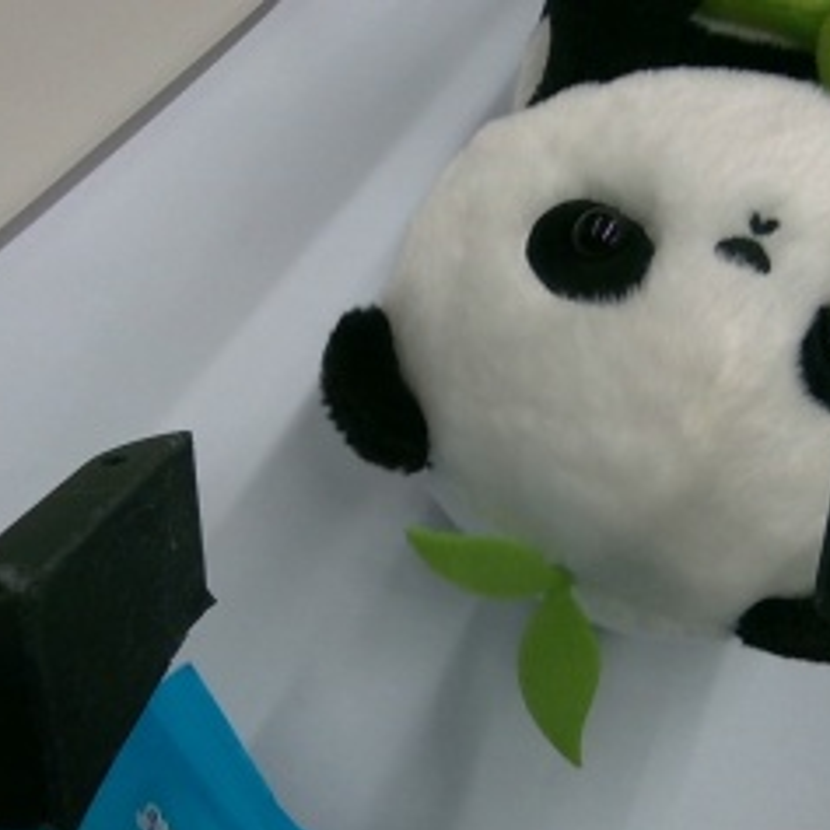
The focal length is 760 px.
Q1. How much jaw opening does the green leaf at (555, 656) require, in cm? Just the number.
A1. 1.6

Q2. What does the green leaf at (555, 656) measure lengthwise, in cm? Just the number.
A2. 3.2

Q3. For this image, determine the depth of the blue packet. Give it in cm. Just the number.
A3. 14.4

